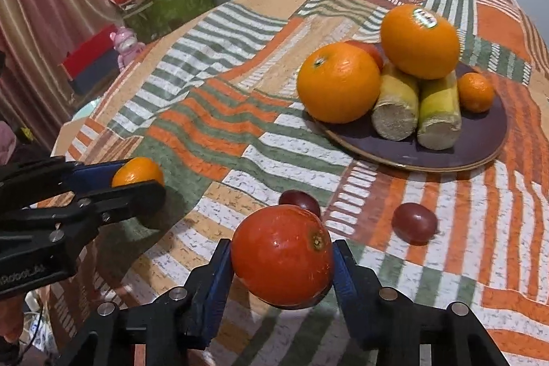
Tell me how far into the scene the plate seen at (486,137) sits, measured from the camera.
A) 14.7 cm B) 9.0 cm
A
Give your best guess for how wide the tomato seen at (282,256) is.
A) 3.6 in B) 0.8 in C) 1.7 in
C
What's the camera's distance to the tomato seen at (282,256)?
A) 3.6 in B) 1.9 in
A
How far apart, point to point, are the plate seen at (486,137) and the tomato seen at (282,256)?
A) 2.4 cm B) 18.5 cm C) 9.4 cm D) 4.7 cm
B
